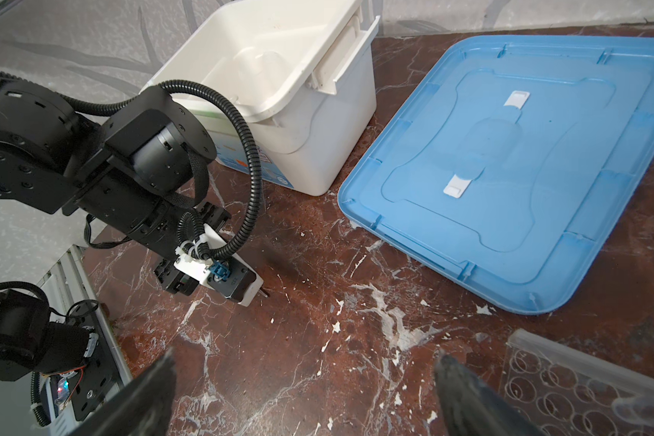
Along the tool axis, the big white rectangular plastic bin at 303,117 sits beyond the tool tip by 23.3 centimetres.
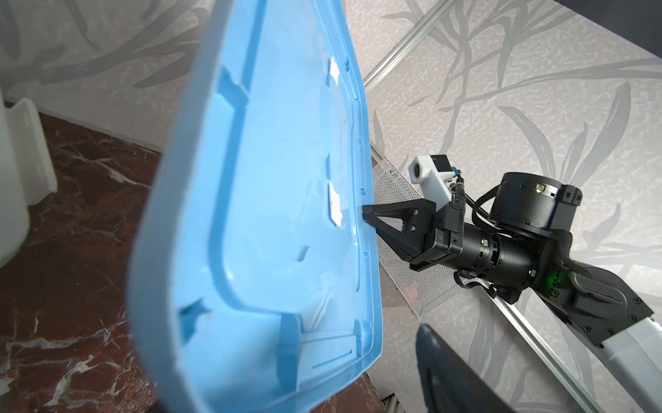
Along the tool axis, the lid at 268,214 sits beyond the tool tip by 1.1 centimetres.
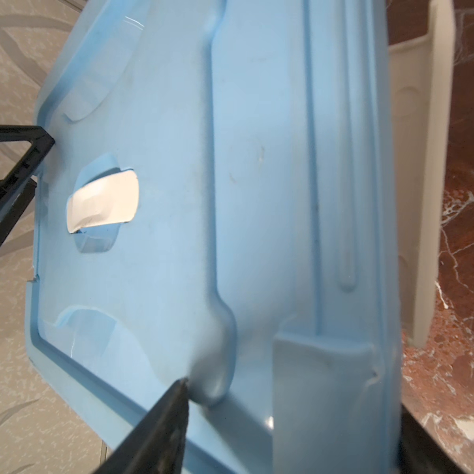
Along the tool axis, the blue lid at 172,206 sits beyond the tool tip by 4.4 centimetres.
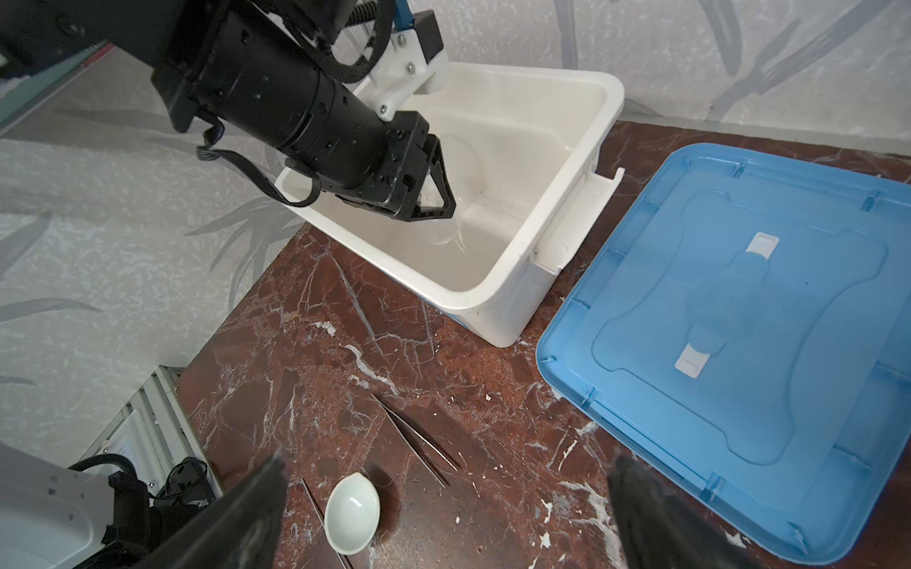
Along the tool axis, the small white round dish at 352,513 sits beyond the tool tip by 14.6 centimetres.
